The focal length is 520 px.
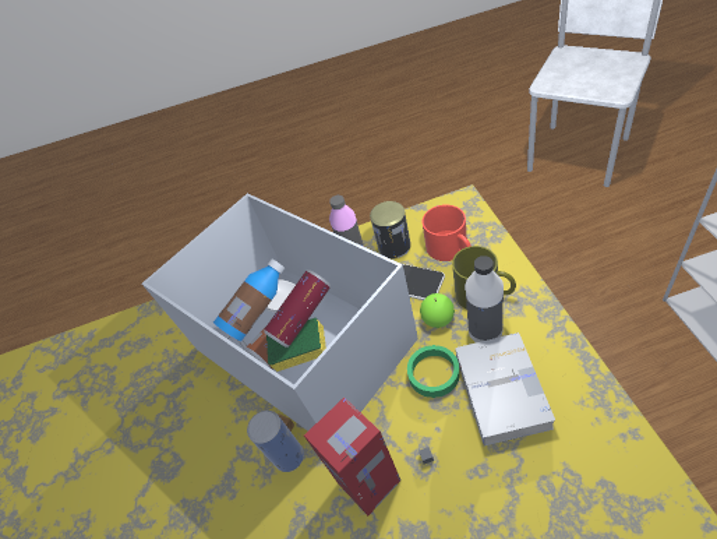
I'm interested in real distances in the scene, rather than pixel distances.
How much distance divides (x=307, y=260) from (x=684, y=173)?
2175 millimetres

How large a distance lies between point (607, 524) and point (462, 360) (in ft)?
1.07

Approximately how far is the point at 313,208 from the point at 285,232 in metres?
1.75

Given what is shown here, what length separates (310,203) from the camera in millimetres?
2801

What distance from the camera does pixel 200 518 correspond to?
0.85 meters

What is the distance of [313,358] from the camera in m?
0.92

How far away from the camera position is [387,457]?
0.74 meters

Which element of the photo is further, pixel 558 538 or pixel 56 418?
pixel 56 418

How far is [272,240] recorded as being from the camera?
1.11 meters

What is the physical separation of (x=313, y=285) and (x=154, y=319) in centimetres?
46.7

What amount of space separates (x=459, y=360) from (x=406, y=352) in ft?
0.37

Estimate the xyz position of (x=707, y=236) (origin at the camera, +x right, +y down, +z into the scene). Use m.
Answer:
(1.498, -0.141, 2.134)

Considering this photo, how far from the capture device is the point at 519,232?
2.37 m

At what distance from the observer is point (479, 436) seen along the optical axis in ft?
2.77

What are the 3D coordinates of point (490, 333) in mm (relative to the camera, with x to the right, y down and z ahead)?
(239, 115, 922)

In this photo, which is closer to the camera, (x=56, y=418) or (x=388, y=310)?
(x=388, y=310)

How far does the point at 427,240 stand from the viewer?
1.09 m

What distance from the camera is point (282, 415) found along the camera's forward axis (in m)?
0.92

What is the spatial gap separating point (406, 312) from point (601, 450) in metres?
0.38

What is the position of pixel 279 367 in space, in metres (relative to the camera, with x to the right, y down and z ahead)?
(-0.141, 0.176, 0.929)
